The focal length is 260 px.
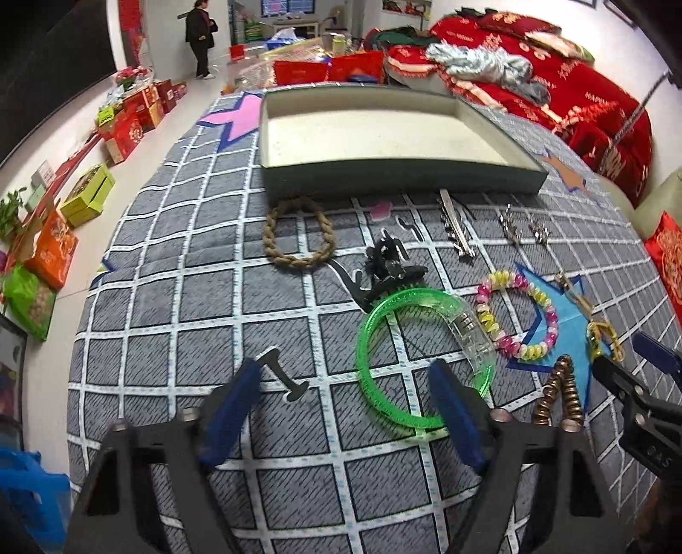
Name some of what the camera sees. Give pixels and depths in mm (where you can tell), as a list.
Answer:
- grey checked cloth (204, 307): 142 mm
- person (200, 33)
- green translucent bangle (362, 353)
- braided rope bracelet (293, 229)
- shallow empty tray (396, 175): 182 mm

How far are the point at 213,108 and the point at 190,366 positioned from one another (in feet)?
1.333

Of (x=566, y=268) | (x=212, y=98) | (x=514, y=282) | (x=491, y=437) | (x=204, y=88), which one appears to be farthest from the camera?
(x=204, y=88)

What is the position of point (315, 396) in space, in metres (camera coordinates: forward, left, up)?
(0.122, 0.014, -0.051)

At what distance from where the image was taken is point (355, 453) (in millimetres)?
108

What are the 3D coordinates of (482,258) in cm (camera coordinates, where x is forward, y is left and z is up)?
(17.2, -10.1, 2.4)

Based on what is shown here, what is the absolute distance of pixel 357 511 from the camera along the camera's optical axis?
9.2cm

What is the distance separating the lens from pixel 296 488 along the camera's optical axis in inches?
3.82

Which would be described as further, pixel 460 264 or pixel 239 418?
pixel 460 264

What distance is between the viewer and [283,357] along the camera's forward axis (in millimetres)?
131

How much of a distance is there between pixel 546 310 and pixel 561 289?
4.0 centimetres

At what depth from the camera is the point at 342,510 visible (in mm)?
92

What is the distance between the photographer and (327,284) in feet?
0.504

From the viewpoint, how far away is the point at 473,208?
0.200 metres

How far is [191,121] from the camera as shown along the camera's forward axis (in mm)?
1533

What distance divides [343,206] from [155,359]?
16.6 centimetres

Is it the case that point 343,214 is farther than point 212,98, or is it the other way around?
point 212,98

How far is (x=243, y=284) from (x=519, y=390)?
0.590 ft
